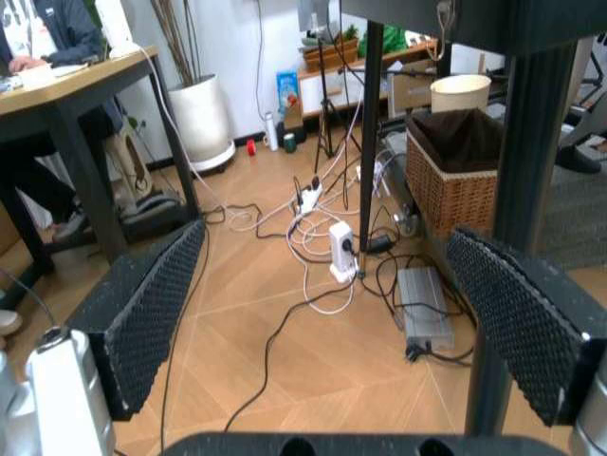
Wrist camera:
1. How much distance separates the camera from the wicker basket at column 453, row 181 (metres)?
roughly 0.972 metres
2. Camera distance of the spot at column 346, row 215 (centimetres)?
roughly 156.3 centimetres
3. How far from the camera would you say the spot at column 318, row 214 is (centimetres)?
roughly 162.8 centimetres
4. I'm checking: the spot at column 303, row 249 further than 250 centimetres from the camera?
nope
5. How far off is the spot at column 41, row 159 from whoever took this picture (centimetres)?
roughly 179.7 centimetres
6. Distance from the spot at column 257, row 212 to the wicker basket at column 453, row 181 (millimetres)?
roughly 1092 millimetres
